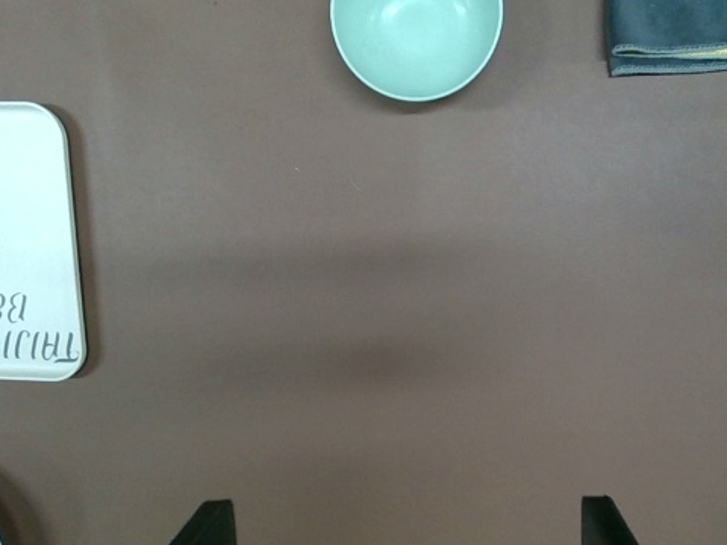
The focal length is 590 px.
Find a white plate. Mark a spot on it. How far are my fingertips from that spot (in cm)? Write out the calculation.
Where the fingertips would meet: pixel (410, 506), depth ~ 16.4 cm
White plate: pixel (23, 327), depth ~ 57.6 cm
Forward = object depth - fingertip depth = 57.6 - 16.4 = 41.2 cm
Right of the fingertips ~ -41.1 cm
Down from the fingertips ~ -2.5 cm
Total distance = sqrt(forward**2 + right**2 + down**2) = sqrt(41.2**2 + (-41.1)**2 + (-2.5)**2) = 58.2 cm
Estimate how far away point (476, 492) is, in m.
0.570
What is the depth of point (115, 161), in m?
0.545
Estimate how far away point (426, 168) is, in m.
0.525
